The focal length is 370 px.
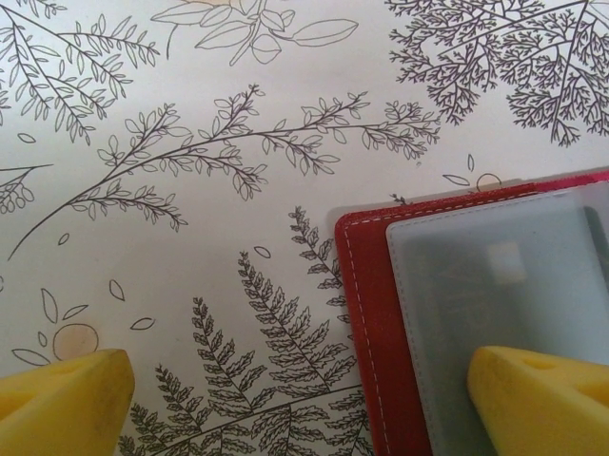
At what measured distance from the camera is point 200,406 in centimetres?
10.0

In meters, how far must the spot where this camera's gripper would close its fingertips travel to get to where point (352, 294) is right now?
0.021

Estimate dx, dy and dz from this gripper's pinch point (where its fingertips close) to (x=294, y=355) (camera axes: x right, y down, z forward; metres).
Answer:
(-0.005, 0.001, 0.008)

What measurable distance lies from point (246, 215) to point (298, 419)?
5.8 centimetres

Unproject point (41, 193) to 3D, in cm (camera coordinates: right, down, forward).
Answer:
(-7.9, -1.1, 10.9)

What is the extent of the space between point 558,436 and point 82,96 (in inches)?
5.84

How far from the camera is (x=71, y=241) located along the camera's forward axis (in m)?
0.107

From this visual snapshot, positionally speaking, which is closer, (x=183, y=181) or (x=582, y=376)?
(x=582, y=376)

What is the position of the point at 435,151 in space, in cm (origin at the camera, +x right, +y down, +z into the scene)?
(3.7, -2.3, 10.8)

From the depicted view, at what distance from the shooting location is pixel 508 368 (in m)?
0.083

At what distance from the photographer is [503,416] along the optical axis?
0.280 feet

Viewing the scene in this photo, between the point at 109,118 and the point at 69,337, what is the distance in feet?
0.214

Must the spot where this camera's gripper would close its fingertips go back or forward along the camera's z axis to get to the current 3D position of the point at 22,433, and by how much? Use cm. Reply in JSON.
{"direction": "back", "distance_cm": 4.1}

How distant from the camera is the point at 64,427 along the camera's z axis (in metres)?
0.063

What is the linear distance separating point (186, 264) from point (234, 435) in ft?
0.158

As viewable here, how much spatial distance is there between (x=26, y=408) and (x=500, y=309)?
0.107 metres

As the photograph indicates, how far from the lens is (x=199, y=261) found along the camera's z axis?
0.105 meters

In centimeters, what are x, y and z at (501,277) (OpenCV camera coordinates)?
(5.4, 1.4, 10.3)

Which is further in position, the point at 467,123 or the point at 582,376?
the point at 467,123

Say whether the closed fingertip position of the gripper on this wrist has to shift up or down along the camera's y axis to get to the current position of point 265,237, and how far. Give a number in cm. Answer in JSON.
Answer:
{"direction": "up", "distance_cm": 3.2}

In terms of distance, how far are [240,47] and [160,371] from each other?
9.8 cm

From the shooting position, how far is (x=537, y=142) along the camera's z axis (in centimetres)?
10.8

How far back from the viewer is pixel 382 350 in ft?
0.331

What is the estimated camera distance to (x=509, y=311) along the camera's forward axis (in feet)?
0.334
